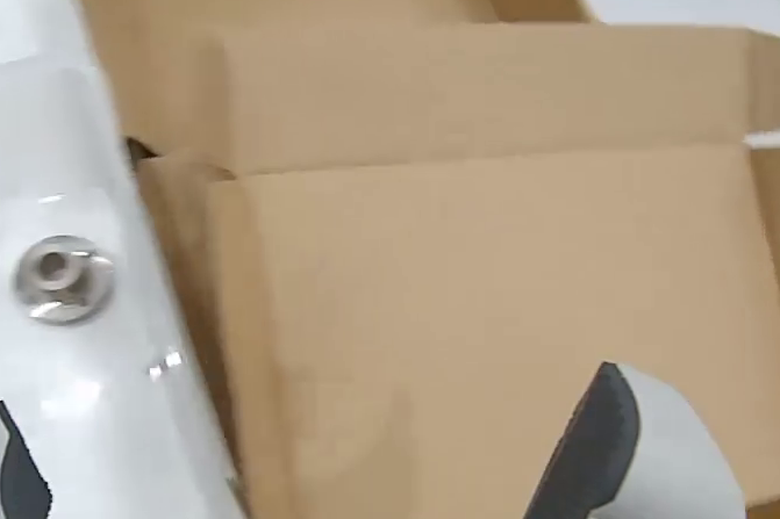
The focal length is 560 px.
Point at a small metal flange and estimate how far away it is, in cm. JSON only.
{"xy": [64, 279], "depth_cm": 32.1}
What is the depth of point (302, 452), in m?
0.26
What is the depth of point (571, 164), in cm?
29.9
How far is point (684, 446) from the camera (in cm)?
8.4
